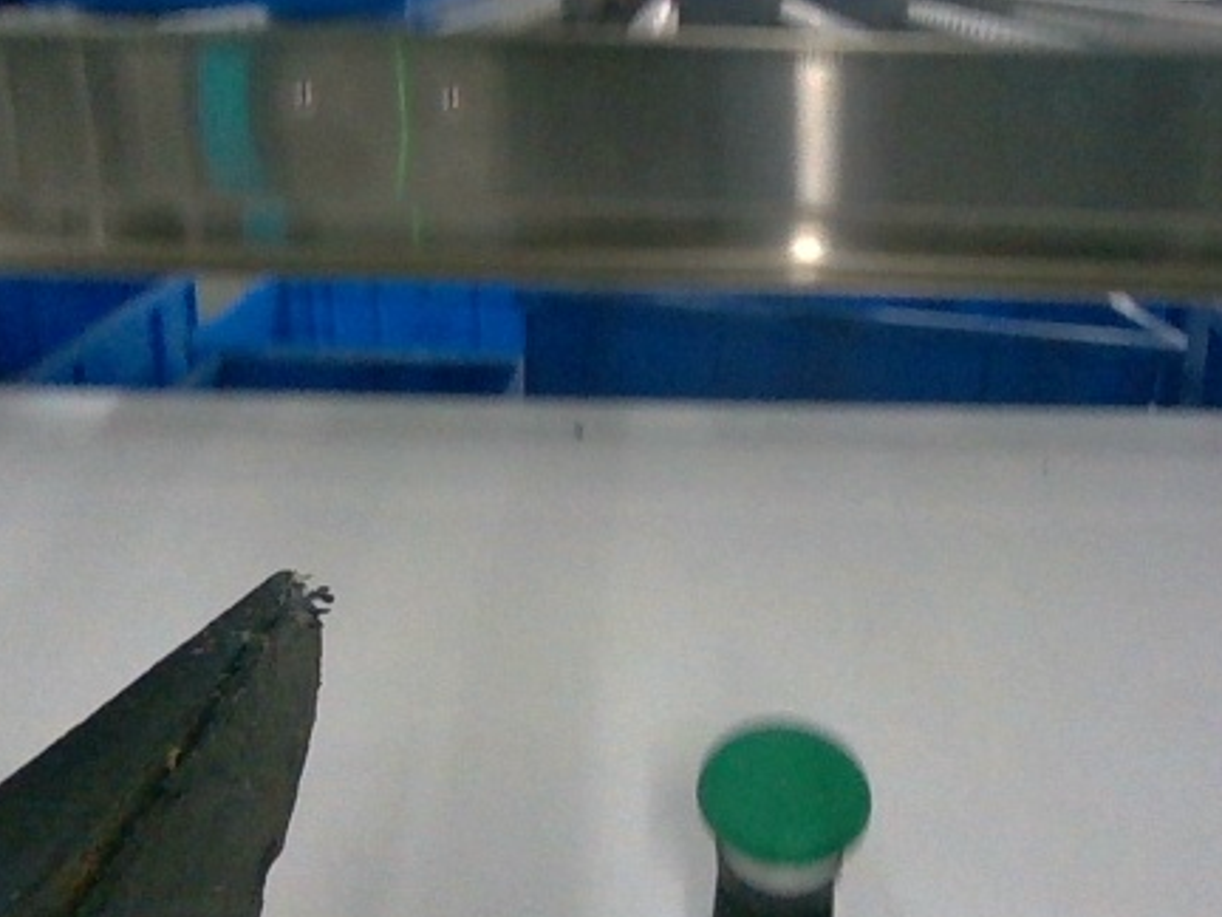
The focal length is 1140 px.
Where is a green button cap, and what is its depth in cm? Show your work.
Position in the image: (784, 796)
Edge pixels: (700, 795), (869, 795)
Size in the image = 869 - 700 = 169 px
True size ~ 3.6 cm
Depth = focal length * true size / size in the image = 1140 * 3.6 / 169 = 24.3 cm
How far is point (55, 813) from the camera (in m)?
0.069
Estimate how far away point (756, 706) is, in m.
0.368
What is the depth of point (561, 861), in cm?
31.4
